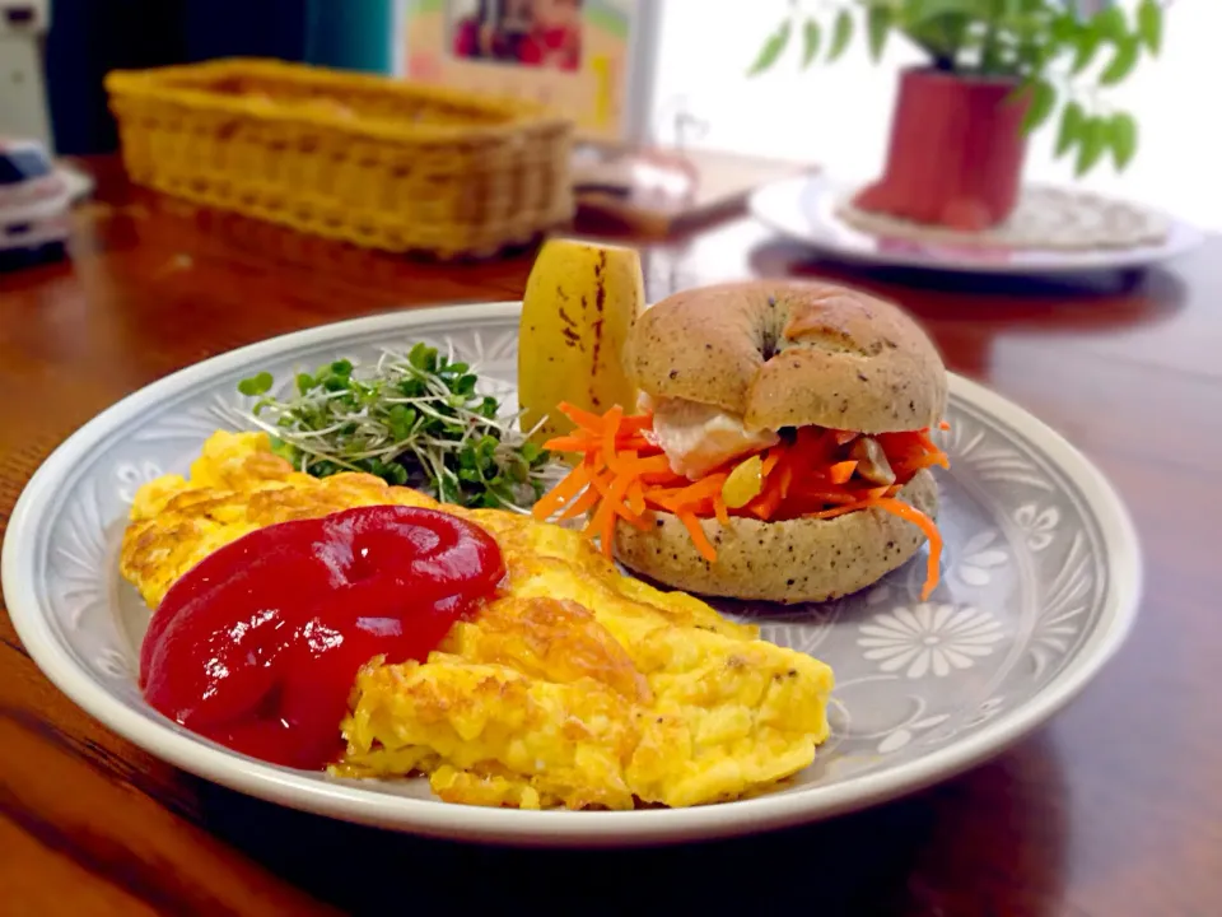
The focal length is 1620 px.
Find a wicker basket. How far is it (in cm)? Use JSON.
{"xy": [346, 154], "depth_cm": 77.4}
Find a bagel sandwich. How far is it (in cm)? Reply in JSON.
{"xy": [764, 445], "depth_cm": 48.0}
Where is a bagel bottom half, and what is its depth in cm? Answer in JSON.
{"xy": [780, 552], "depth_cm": 47.0}
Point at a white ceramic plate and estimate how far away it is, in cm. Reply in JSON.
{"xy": [861, 247], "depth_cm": 76.1}
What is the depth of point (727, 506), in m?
0.476
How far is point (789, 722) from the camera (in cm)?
40.9
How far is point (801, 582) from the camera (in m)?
0.473
